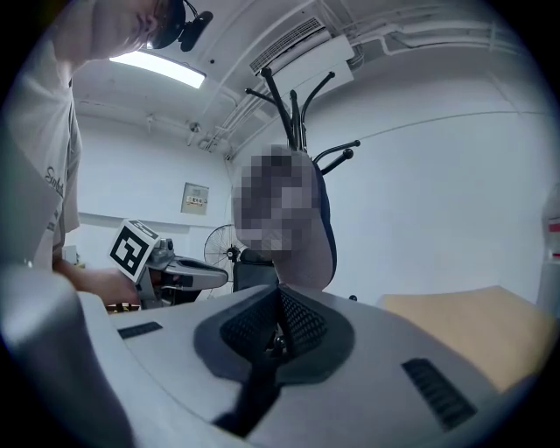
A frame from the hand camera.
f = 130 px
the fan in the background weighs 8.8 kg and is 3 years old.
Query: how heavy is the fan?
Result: the fan weighs 8.8 kg.
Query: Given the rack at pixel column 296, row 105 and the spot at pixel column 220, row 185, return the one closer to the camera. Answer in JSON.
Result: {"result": "rack at pixel column 296, row 105"}
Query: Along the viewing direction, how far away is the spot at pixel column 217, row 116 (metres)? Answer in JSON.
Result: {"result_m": 1.74}
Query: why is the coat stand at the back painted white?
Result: it isn't white, it's black
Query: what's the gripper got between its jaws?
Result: a grey, slipper-shaped thing with a navy edge
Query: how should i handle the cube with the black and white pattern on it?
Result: hold it by its edges so you don't cover or scratch the printed pattern.
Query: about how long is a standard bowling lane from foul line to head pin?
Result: 60 feet, about 18.3 m
